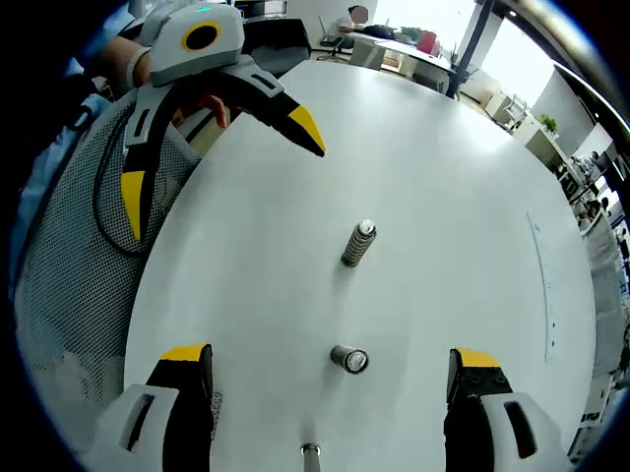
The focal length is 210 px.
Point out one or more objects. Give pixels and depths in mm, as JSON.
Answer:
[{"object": "sprung pins", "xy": [348, 359], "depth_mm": 105}]

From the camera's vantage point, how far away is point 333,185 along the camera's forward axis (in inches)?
8.86

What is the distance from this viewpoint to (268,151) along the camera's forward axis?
23.9 cm

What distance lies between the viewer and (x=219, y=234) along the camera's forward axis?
0.188m

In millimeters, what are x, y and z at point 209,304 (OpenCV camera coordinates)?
(-102, 47, 161)

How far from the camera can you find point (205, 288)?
0.166 metres

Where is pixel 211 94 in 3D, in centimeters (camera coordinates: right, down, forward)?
(-12.3, -17.0, 15.3)

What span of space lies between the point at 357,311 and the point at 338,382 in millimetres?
64

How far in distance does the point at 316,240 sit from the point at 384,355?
122 mm

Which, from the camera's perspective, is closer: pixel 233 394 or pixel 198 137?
pixel 233 394

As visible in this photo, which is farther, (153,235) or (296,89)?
(296,89)

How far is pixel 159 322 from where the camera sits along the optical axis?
0.479 ft

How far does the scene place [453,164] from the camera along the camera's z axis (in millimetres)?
276

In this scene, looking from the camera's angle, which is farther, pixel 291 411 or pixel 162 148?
pixel 162 148

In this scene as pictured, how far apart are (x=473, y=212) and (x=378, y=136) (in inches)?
7.14

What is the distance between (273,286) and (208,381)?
0.106 meters

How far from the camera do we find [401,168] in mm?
250

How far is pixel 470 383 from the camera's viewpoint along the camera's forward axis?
0.192ft
